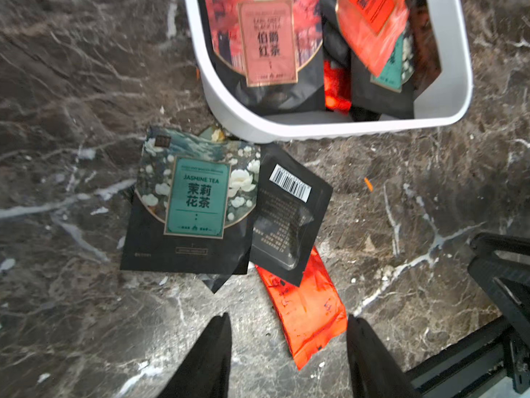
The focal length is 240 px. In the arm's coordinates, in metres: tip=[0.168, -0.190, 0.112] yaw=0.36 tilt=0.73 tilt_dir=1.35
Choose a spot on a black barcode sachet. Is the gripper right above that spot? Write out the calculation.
Black barcode sachet: pixel (288, 212)
Where the gripper would land: (236, 276)
Offset right in the image ≈ 0.038 m
Offset up in the image ≈ 0.046 m
Image right, in the arm's axes = (cos(yaw), sin(yaw)) = (cos(0.36), sin(0.36)) = (0.936, 0.352)
Image up, in the arm's axes = (-sin(yaw), cos(yaw)) = (-0.352, 0.936)
Move = offset right × image right + offset up × image up = 0.038 × (0.936, 0.352) + 0.046 × (-0.352, 0.936) = (0.019, 0.056) m
Goal = tip + move = (0.168, -0.190) + (0.019, 0.056) = (0.187, -0.134) m
Length of the move = √(0.019² + 0.056²) = 0.059 m
Lined up (within 0.02 m)? 0.059 ≥ 0.02, so no
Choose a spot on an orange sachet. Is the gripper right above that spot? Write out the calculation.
Orange sachet: pixel (304, 311)
Where the gripper would land: (236, 276)
Offset right in the image ≈ 0.051 m
Offset up in the image ≈ -0.027 m
Image right, in the arm's axes = (cos(yaw), sin(yaw)) = (cos(0.36), sin(0.36)) = (0.936, 0.352)
Image up, in the arm's axes = (-sin(yaw), cos(yaw)) = (-0.352, 0.936)
Move = offset right × image right + offset up × image up = 0.051 × (0.936, 0.352) + (-0.027) × (-0.352, 0.936) = (0.057, -0.007) m
Goal = tip + move = (0.168, -0.190) + (0.057, -0.007) = (0.225, -0.197) m
Length of the move = √(0.057² + (-0.007)²) = 0.057 m
Lined up (within 0.02 m)? 0.057 ≥ 0.02, so no
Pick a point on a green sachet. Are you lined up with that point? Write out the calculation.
Green sachet: pixel (190, 197)
Where the gripper would land: (236, 276)
Offset right in the image ≈ -0.036 m
Offset up in the image ≈ 0.054 m
Image right, in the arm's axes = (cos(yaw), sin(yaw)) = (cos(0.36), sin(0.36)) = (0.936, 0.352)
Image up, in the arm's axes = (-sin(yaw), cos(yaw)) = (-0.352, 0.936)
Move = offset right × image right + offset up × image up = -0.036 × (0.936, 0.352) + 0.054 × (-0.352, 0.936) = (-0.053, 0.038) m
Goal = tip + move = (0.168, -0.190) + (-0.053, 0.038) = (0.115, -0.152) m
Length of the move = √((-0.053)² + 0.038²) = 0.065 m
Lined up (within 0.02 m)? 0.065 ≥ 0.02, so no
